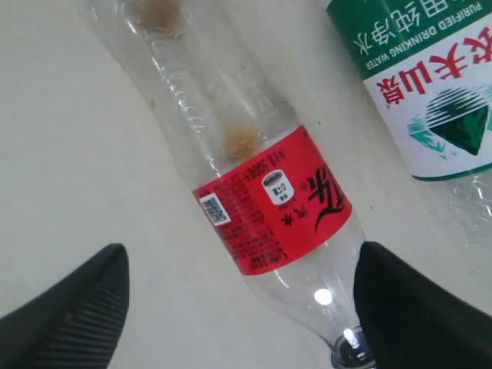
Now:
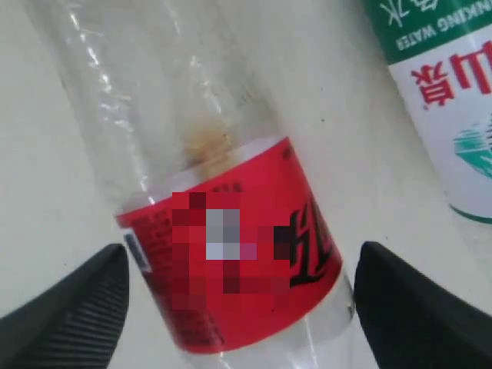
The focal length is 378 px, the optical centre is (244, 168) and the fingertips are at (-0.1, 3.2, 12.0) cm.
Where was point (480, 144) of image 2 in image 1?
[423, 126]
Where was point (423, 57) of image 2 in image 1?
[383, 73]
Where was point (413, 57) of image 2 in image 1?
[377, 73]
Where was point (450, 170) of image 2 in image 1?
[407, 147]
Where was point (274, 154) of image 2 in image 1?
[297, 134]
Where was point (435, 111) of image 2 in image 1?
[394, 108]
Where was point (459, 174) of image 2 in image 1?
[413, 149]
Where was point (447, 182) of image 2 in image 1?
[406, 156]
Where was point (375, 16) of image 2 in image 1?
[351, 49]
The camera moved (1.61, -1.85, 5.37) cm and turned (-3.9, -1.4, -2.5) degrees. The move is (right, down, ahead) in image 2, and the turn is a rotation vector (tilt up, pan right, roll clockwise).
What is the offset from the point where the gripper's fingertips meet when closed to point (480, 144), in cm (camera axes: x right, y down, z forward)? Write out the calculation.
Same point in image 1: (423, 126)
Lens distortion: small
Corrected for the turn = (423, 126) rotated by (3.9, 1.4, 2.5) degrees = (438, 107)
Shift in x = 438 − 480 = -42 px
Pixels from centre = 438 − 244 = 194 px
Depth = (focal length × move right − pixels from centre × move ahead) ÷ shift = (378 × 1.61 − 194 × 5.37) ÷ (-42) = (608.58 − 1041.78) ÷ (-42) = -433.2 ÷ (-42) = 10.3 cm
Right of the camera = (x − centre x) × depth ÷ focal length = (480 − 244) × 10.3 ÷ 378 = 6.4 cm
Down from the camera = (y − centre y) × depth ÷ focal length = (144 − 168) × 10.3 ÷ 378 = -0.7 cm
Offset = (right, down, depth) − fingertips = (6.4, -0.7, 10.3) − (-0.1, 3.2, 12.0) = (6.5, -3.9, -1.7) cm
Is that point where the fingertips would close? no
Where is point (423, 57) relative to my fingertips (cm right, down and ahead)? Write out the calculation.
Same point in image 1: (383, 73)
Lens distortion: small
Corrected for the turn = (383, 73) rotated by (3.9, 1.4, 2.5) degrees = (401, 51)
Shift in x = 401 − 423 = -22 px
Pixels from centre = 401 − 244 = 157 px
Depth = (focal length × move right − pixels from centre × move ahead) ÷ shift = (378 × 1.61 − 157 × 5.37) ÷ (-22) = (608.58 − 843.09) ÷ (-22) = -234.51 ÷ (-22) = 10.7 cm
Right of the camera = (x − centre x) × depth ÷ focal length = (423 − 244) × 10.7 ÷ 378 = 5.1 cm
Down from the camera = (y − centre y) × depth ÷ focal length = (57 − 168) × 10.7 ÷ 378 = -3.1 cm
Offset = (right, down, depth) − fingertips = (5.1, -3.1, 10.7) − (-0.1, 3.2, 12.0) = (5.2, -6.3, -1.3) cm
Is that point where the fingertips would close? no
